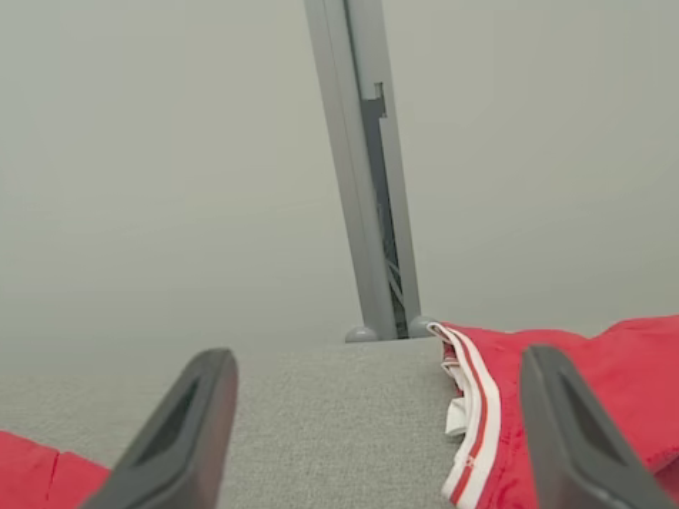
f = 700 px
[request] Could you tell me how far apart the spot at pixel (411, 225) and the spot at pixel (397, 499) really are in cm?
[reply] 46.9
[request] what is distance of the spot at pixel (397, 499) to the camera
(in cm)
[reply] 29.5
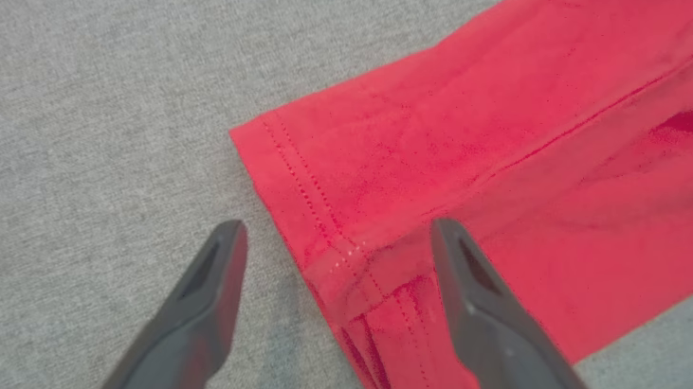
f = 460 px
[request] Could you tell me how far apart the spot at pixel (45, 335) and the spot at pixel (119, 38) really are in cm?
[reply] 11.2
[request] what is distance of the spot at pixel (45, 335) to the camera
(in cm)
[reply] 15.3
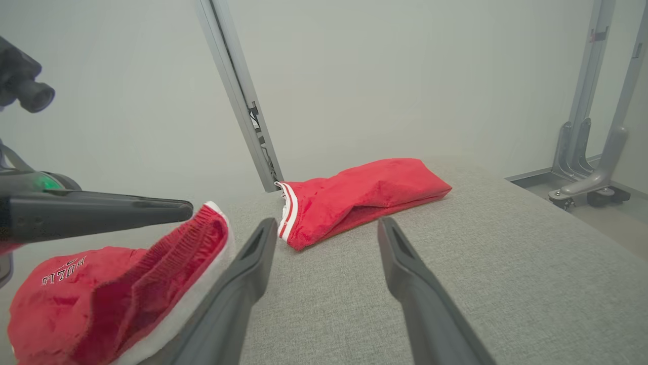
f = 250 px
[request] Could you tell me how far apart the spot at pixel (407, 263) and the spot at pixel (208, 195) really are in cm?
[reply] 76.0
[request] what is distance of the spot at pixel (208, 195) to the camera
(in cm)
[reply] 74.0
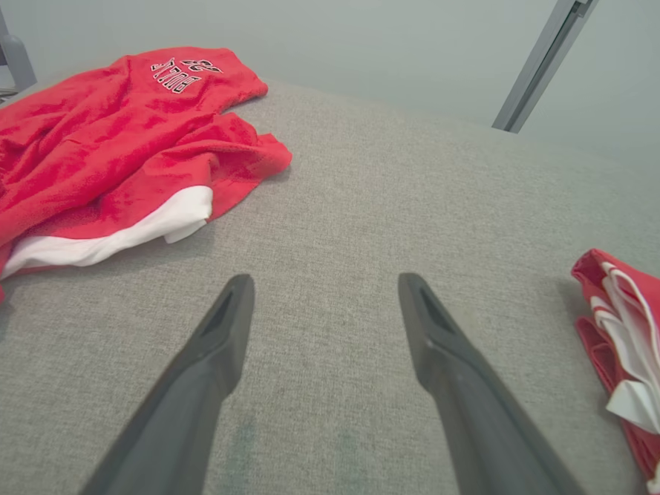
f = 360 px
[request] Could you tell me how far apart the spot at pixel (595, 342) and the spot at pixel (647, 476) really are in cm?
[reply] 7.3
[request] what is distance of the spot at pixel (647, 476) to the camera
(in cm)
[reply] 17.0
